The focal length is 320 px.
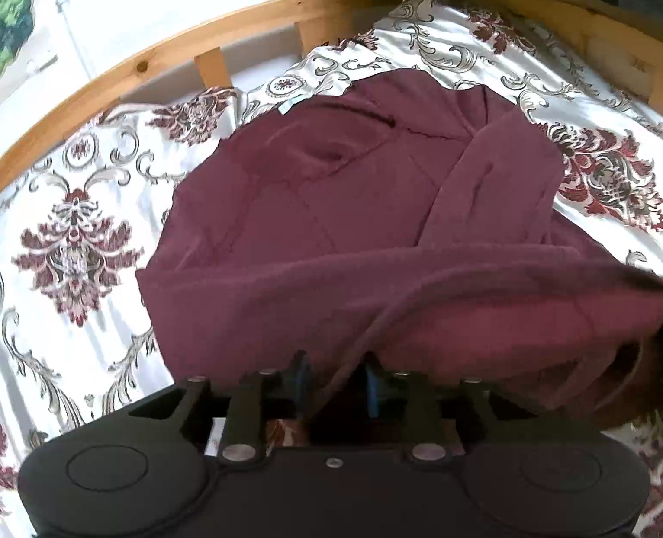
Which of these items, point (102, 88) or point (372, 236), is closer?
point (372, 236)

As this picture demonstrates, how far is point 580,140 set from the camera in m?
0.27

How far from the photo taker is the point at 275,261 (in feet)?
0.86

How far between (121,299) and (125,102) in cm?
36.3

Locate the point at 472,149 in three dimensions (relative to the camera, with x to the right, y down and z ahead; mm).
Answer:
(143, -123, 292)

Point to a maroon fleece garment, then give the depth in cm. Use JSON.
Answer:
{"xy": [331, 208], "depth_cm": 29.0}

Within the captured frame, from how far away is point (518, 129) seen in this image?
0.968ft

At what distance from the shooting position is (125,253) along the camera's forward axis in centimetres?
31.2

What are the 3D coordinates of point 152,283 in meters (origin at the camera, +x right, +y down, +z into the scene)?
(-0.159, 0.012, 0.256)

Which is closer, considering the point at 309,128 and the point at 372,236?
the point at 372,236

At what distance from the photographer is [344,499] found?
4.6cm

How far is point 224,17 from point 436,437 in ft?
1.92

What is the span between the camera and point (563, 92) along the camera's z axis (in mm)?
314

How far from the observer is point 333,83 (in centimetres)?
40.8

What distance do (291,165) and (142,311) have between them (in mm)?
212

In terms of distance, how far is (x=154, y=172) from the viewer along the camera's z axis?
0.38m

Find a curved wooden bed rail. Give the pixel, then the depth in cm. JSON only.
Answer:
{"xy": [158, 56], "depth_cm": 37.8}

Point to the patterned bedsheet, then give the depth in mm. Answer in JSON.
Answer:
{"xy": [71, 242], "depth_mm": 284}

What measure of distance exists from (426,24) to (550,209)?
381 millimetres

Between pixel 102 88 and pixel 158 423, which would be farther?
pixel 102 88
